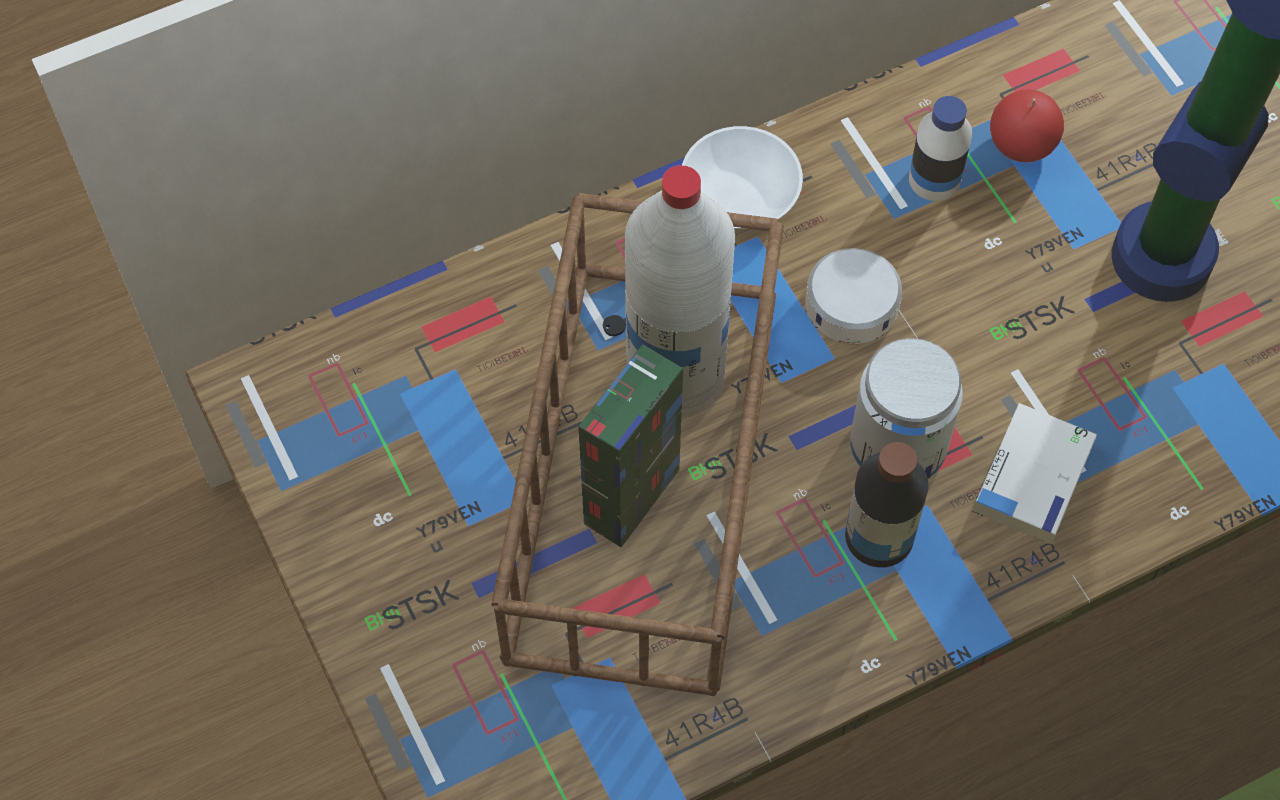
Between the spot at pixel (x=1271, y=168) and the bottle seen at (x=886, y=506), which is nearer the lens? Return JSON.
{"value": "bottle seen at (x=886, y=506)"}
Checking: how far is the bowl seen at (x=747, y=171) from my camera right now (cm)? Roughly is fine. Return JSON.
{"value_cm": 201}
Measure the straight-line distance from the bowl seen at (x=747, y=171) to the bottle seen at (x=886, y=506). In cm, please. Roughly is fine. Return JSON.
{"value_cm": 42}
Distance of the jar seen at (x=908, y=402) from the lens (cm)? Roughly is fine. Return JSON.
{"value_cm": 176}
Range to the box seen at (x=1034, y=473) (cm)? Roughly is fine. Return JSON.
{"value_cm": 184}
